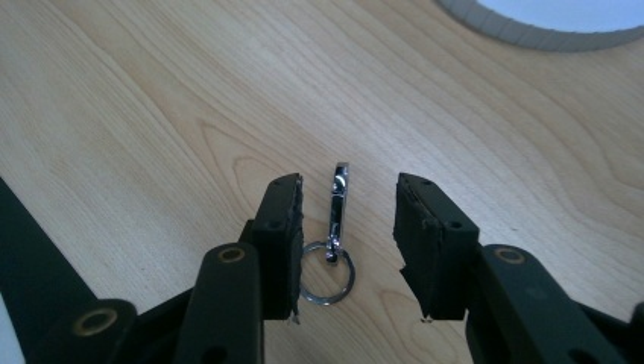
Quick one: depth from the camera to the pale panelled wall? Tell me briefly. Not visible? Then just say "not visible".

not visible

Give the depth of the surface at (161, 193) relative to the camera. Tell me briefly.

I'd estimate 17.4 cm.

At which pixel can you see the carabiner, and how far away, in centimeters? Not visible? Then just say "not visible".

(337, 208), 15.3 cm

